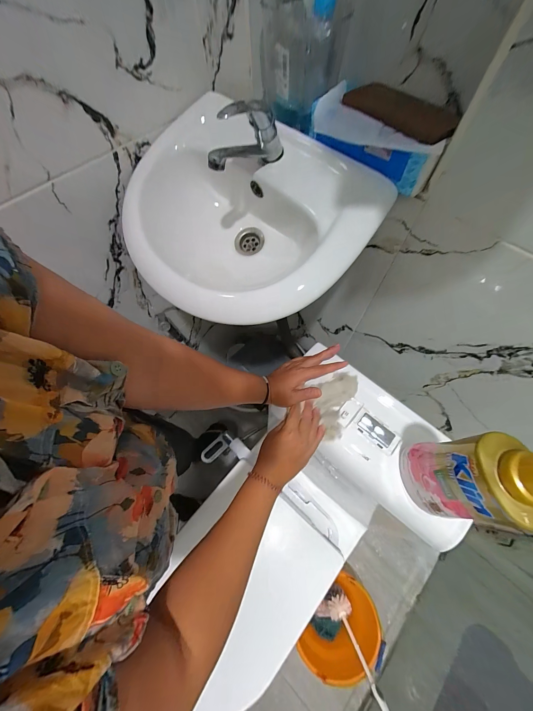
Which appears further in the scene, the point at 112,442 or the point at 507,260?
the point at 507,260

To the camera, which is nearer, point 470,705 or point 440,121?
point 440,121

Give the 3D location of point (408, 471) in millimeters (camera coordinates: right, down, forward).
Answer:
(220, 179, 408)

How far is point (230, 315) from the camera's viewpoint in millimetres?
392

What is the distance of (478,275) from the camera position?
0.394 metres

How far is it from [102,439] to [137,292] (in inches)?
20.23

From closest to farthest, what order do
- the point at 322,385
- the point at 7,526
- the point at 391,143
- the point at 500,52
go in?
1. the point at 7,526
2. the point at 500,52
3. the point at 391,143
4. the point at 322,385

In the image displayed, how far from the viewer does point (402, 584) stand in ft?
3.137

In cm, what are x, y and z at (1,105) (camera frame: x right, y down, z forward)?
(-33.5, -31.6, 33.4)

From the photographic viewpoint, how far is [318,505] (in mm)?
725

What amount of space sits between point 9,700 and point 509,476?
1.255 feet

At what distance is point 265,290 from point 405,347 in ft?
1.293

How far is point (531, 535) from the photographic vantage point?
2.446ft

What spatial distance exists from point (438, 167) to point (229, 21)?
1.206ft

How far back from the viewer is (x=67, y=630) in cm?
15.8

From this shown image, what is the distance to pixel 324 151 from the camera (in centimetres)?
39.1

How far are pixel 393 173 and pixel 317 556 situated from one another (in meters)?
0.793

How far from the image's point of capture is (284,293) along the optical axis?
37.2 centimetres

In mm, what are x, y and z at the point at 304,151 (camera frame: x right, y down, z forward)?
(58, -309, 400)

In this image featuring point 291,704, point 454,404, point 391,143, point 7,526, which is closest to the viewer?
point 7,526

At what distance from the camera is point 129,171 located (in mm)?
482

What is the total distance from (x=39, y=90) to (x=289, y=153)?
0.344 meters

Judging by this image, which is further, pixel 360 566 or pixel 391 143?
pixel 360 566
